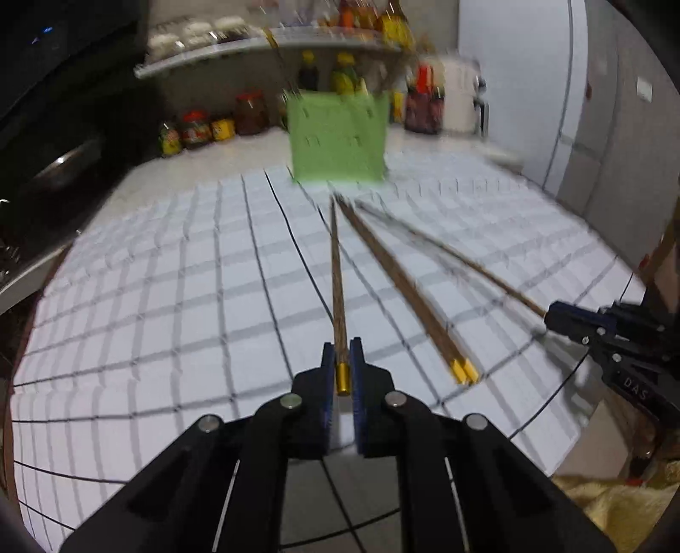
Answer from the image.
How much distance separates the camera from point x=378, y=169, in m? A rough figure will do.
Approximately 0.35 meters.
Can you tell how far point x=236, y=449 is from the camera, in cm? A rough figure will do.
Roughly 6 centimeters.
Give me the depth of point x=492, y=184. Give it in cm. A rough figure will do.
It's about 39 centimeters away.
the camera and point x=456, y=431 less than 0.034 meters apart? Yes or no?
no
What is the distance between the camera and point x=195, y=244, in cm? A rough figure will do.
Roughly 25 centimeters from the viewpoint.
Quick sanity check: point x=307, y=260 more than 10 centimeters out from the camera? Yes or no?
yes
